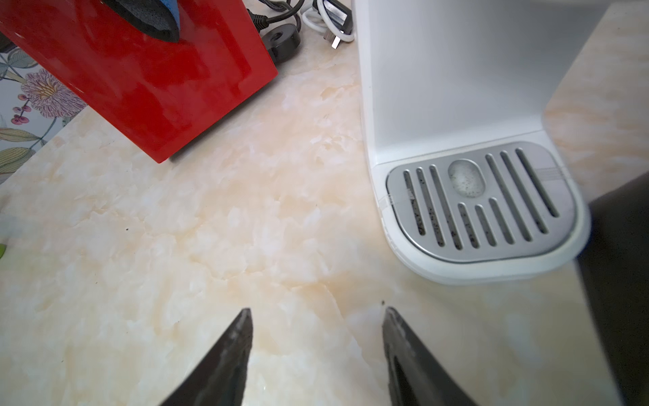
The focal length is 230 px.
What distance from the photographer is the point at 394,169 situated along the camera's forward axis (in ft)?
0.56

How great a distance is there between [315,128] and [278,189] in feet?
0.25

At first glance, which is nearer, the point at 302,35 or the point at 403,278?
the point at 403,278

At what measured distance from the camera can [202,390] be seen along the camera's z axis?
2.64 inches

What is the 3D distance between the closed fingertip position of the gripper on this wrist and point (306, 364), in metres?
0.08

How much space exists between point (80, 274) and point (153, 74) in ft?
0.72

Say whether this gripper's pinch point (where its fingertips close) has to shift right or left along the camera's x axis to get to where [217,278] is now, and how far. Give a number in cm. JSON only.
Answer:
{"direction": "left", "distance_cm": 8.9}

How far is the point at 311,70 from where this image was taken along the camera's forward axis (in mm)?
289

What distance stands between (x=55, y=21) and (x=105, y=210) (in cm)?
19.7

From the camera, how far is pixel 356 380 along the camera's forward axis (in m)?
0.14

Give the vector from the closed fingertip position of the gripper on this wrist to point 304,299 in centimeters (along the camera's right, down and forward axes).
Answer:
(-1.0, 2.4, 7.7)

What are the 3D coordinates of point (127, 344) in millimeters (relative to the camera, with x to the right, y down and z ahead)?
(-165, 122, 197)

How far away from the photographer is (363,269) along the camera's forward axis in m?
0.17

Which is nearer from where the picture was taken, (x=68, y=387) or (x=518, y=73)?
(x=518, y=73)

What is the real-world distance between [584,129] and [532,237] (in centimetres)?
11.2

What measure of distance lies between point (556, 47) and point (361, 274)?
0.17 metres

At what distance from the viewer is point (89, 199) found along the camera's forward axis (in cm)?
30.5

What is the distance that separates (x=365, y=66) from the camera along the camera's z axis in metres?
0.13

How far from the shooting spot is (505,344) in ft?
0.43

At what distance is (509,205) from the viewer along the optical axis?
0.14m

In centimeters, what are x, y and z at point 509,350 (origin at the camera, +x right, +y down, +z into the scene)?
(11.0, 8.3, 12.9)

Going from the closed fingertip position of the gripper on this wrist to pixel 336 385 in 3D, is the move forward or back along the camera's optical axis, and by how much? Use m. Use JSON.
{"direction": "forward", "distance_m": 0.049}

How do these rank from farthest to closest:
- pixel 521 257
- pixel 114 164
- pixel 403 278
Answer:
pixel 114 164
pixel 403 278
pixel 521 257

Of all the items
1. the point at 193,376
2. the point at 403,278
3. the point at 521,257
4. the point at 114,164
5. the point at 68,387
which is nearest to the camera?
the point at 193,376

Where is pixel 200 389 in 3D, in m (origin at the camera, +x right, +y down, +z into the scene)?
(-0.034, 0.054, 0.067)

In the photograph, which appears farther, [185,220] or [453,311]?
[185,220]

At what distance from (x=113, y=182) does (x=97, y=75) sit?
6.55 inches
